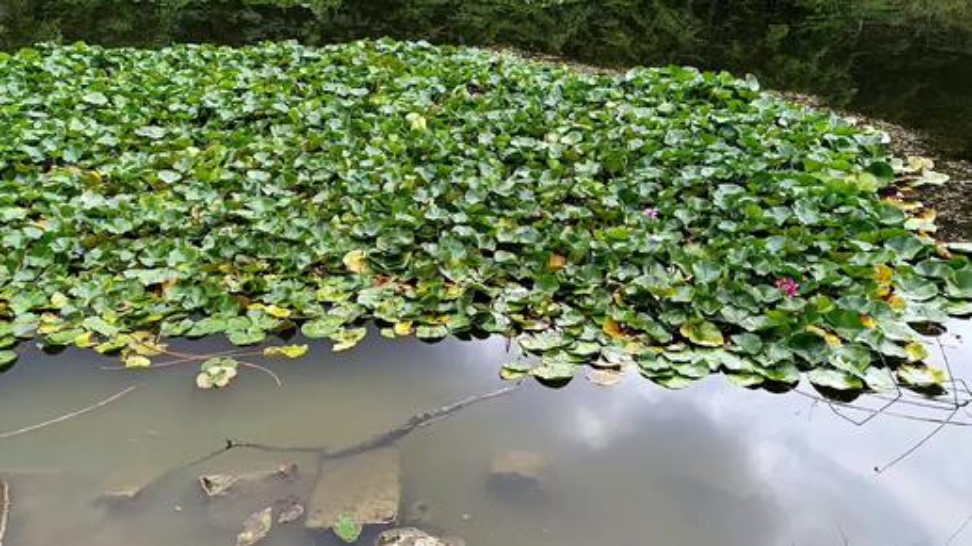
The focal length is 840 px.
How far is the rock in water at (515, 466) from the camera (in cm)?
338.5
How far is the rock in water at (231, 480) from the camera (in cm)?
326.4
